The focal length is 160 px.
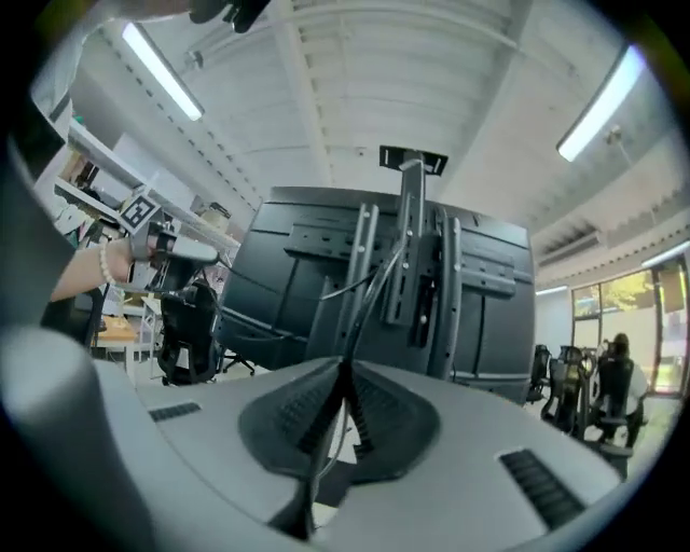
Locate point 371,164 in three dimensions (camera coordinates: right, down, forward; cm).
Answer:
(33.2, -131.6, 175.5)

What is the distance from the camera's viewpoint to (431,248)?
1.283ft

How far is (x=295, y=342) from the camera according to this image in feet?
1.460

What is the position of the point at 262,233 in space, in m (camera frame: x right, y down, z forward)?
(-0.316, -0.153, 0.587)

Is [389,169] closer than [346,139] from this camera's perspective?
No

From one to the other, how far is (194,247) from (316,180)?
237.9 centimetres

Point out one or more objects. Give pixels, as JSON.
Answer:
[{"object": "cable", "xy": [367, 297]}]

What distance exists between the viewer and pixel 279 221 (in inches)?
23.20

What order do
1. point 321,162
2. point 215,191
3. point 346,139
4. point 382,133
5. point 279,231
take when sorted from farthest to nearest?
point 215,191
point 321,162
point 346,139
point 382,133
point 279,231

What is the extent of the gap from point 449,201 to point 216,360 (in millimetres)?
3097

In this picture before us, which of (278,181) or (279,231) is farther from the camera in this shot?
(278,181)

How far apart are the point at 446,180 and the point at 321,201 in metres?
1.796

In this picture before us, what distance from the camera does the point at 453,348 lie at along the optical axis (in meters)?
0.281

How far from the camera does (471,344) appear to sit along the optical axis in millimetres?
382

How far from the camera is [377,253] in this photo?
0.405m

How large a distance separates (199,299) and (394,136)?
2.225m

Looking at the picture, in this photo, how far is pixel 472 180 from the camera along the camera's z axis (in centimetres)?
142.4

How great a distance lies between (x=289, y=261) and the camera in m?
0.530
